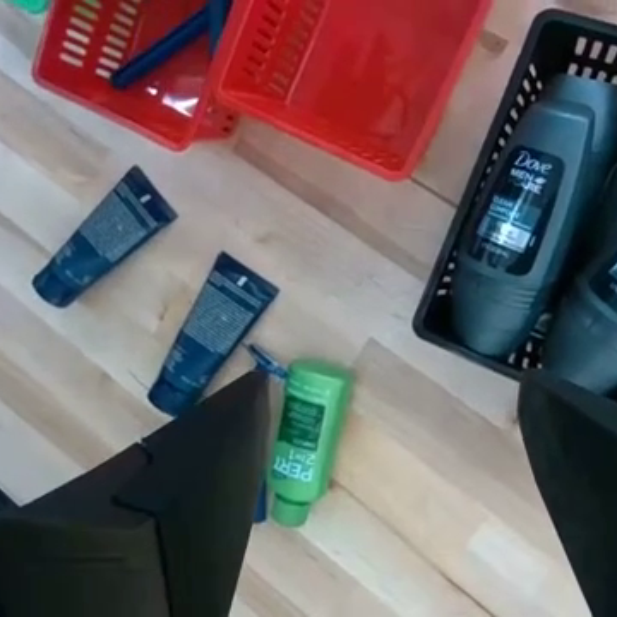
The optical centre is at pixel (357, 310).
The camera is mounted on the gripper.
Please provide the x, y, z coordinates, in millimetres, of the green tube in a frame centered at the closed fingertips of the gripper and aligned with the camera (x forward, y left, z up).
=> (210, 38, -58)
